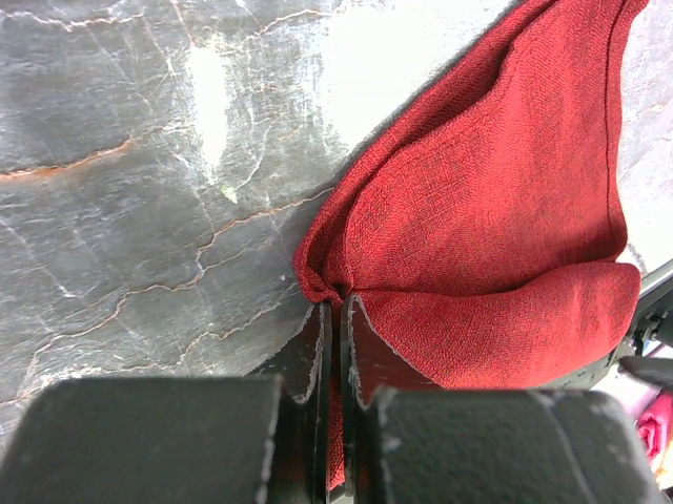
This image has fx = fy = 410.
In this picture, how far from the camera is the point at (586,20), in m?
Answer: That's 0.169 meters.
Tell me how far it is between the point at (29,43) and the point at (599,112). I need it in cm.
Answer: About 23.0 centimeters.
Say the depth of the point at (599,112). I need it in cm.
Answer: About 20.5 centimeters.
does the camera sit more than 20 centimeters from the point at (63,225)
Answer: Nope
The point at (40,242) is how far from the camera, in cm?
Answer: I'd estimate 9.4 centimeters.
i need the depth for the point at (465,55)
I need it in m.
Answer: Roughly 0.143 meters.
